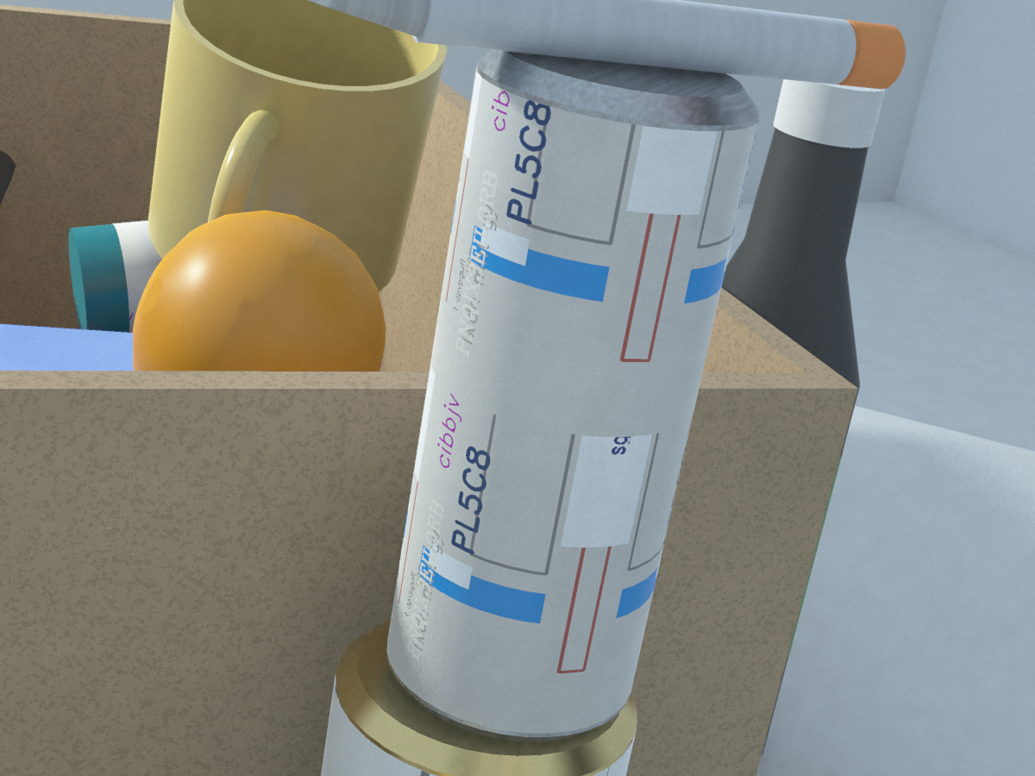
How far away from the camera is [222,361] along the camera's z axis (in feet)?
1.391

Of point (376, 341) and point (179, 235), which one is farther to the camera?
point (179, 235)

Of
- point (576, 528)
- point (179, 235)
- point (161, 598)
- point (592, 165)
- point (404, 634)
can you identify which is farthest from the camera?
point (179, 235)

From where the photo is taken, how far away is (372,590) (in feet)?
1.253

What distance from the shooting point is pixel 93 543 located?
1.147ft

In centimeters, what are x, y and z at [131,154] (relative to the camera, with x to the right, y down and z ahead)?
(-17.1, -10.3, 71.5)

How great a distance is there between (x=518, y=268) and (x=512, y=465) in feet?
0.124

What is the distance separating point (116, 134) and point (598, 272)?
474 millimetres

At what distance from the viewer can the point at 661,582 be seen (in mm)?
415

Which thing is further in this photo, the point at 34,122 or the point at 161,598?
the point at 34,122

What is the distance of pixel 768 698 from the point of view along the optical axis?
1.464 ft

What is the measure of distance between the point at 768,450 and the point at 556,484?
0.123 m

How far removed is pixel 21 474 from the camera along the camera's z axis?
0.337 metres

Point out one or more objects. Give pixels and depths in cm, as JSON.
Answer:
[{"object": "can", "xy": [562, 384], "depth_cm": 29.3}]

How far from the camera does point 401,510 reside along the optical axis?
376mm

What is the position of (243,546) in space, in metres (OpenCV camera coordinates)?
(-0.062, 0.036, 0.364)

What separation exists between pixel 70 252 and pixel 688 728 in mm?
299

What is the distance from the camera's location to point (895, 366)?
3045mm
